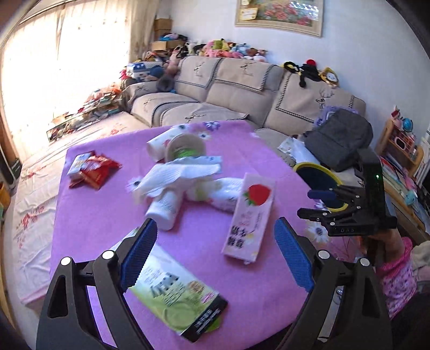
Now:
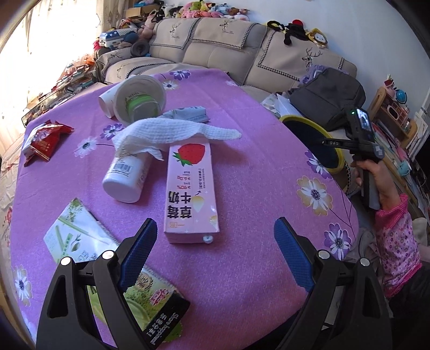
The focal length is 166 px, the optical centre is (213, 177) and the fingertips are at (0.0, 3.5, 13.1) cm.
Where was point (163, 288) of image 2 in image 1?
[210, 292]
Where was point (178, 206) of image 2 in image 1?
[236, 238]
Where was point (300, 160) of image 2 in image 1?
[309, 205]
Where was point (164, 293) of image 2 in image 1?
[211, 295]
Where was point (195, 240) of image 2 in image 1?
[238, 262]
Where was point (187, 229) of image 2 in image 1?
[236, 254]
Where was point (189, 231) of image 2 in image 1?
[237, 256]
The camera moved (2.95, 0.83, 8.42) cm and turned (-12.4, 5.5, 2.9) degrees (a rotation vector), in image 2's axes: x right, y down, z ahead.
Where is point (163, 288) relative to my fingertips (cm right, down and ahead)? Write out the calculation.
In image 1: (210, 292)
Lens distortion: too large to triangulate
Depth ≈ 11.6 cm
Right of the camera ≈ -4.4 cm
Down from the camera ≈ 9.7 cm
Offset = (right, down, depth) - fingertips = (-4.4, 9.7, 11.6) - (0.0, 3.5, 13.1) = (-4.4, 6.2, -1.5) cm
Would the fingertips close on that exact spot? no
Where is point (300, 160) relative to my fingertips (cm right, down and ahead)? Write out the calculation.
In image 1: (309, 205)
Lens distortion: too large to triangulate
Depth ≈ 26.8 cm
Right of the camera ≈ 15.8 cm
Down from the camera ≈ -3.0 cm
Offset = (right, down, depth) - fingertips = (15.8, -3.0, 26.8) - (0.0, 3.5, 13.1) = (15.8, -6.5, 13.7) cm
Would the fingertips close on that exact spot? no
